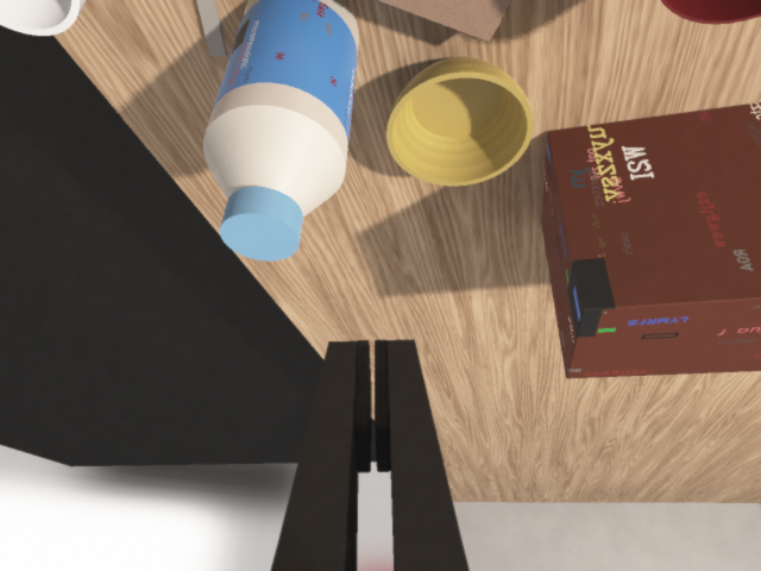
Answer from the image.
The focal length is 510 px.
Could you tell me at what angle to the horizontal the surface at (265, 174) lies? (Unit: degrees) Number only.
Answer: 57
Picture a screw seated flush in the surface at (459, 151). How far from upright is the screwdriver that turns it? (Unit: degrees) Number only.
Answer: 63
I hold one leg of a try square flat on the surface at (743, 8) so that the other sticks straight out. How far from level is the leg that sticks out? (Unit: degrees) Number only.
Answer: 1
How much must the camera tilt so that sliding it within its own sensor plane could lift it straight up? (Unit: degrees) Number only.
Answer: 32
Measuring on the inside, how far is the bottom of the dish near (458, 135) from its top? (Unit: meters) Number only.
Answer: 0.03
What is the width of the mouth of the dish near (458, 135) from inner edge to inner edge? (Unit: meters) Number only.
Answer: 0.07
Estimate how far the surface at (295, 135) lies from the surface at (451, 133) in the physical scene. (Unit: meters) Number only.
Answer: 0.14
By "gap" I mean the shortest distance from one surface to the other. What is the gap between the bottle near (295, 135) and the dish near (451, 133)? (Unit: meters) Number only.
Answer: 0.02
